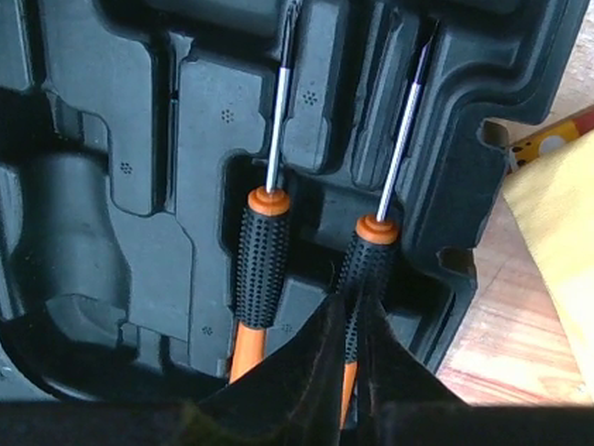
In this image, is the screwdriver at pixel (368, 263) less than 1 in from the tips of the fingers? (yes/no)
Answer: Yes
